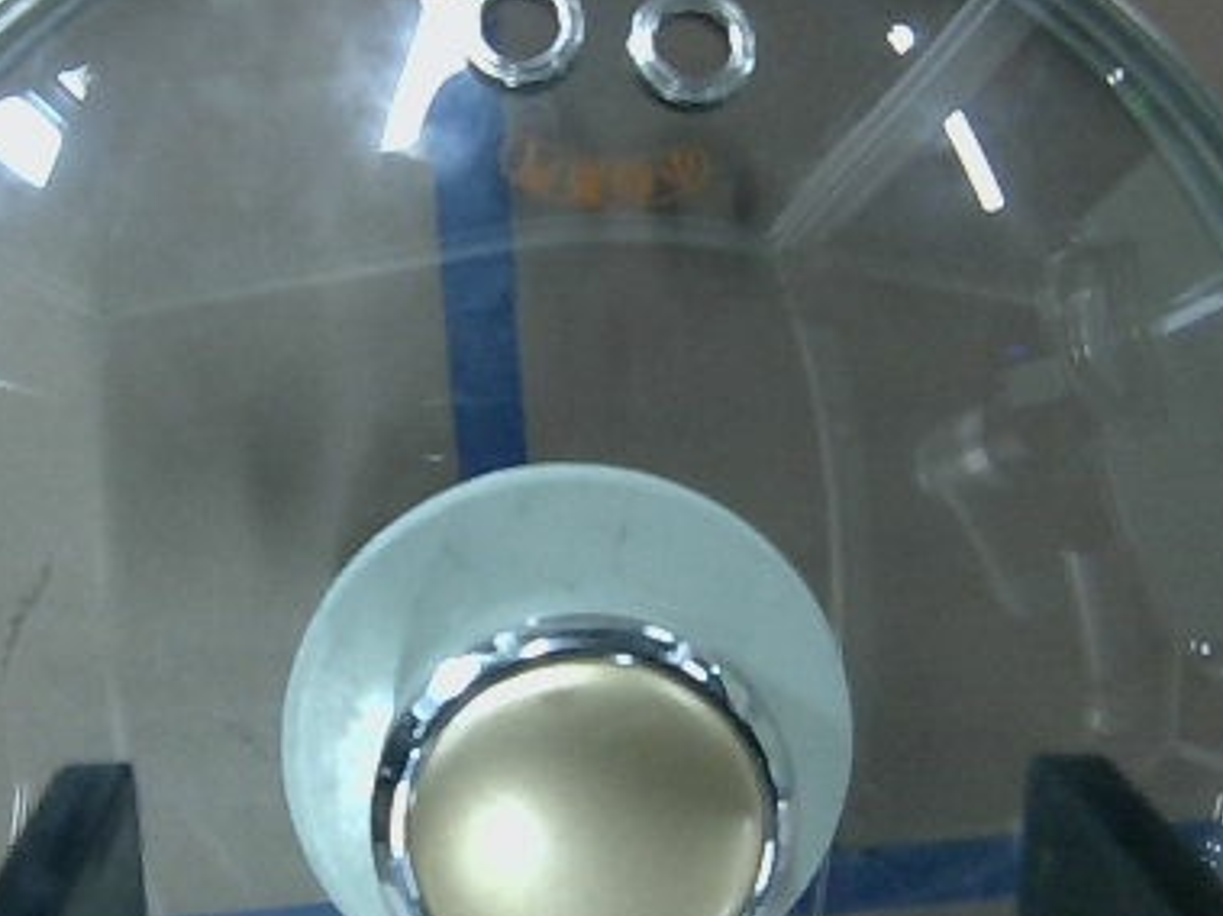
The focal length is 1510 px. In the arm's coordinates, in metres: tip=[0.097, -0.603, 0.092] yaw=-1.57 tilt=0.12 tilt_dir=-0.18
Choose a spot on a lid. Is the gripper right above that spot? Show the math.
Lid: pixel (672, 159)
Where the gripper would land: (580, 808)
Offset right in the image ≈ 0.018 m
Offset up in the image ≈ 0.073 m
Image right, in the arm's axes = (cos(yaw), sin(yaw)) = (cos(-1.57), sin(-1.57)) = (0.001, -1.000)
Image up, in the arm's axes = (-sin(yaw), cos(yaw)) = (1.000, 0.001)
Move = offset right × image right + offset up × image up = 0.018 × (0.001, -1.000) + 0.073 × (1.000, 0.001) = (0.073, -0.018) m
Goal = tip + move = (0.097, -0.603) + (0.073, -0.018) = (0.170, -0.621) m
Distance to move = √(0.073² + (-0.018)²) = 0.075 m
Lined up (within 0.02 m)? 0.075 ≥ 0.02, so no
